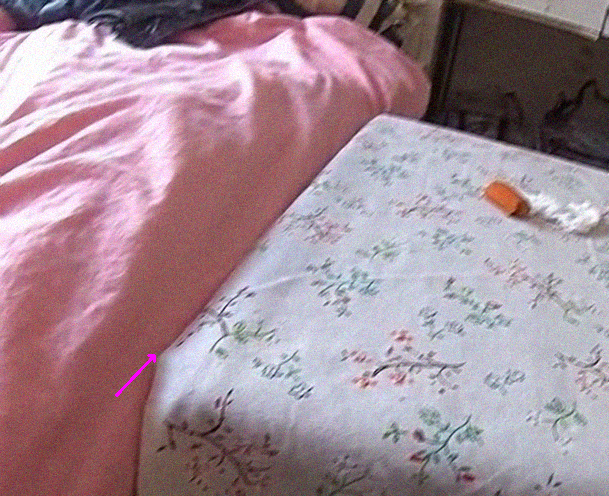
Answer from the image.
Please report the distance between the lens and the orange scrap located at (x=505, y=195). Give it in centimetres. 44.0 centimeters
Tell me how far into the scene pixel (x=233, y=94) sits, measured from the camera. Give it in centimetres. 48.8 centimeters
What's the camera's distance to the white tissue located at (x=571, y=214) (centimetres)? 44.0 centimeters
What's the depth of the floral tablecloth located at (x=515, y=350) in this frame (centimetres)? 27.2 centimeters
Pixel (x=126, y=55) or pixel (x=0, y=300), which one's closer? Pixel (x=0, y=300)
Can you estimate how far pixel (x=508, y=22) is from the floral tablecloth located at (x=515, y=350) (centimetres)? 177.3 centimeters
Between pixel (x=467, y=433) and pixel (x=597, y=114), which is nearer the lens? Pixel (x=467, y=433)
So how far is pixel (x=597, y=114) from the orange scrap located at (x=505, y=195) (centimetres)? 152.5 centimeters
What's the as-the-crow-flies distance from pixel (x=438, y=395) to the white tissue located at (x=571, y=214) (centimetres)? 28.9 centimeters
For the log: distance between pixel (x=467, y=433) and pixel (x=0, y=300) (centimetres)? 22.5 centimeters
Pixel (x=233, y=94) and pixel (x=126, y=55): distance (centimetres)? 20.8 centimeters
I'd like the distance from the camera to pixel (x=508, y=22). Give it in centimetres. 170.2 centimeters
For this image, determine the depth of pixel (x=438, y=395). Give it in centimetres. 23.5 centimeters
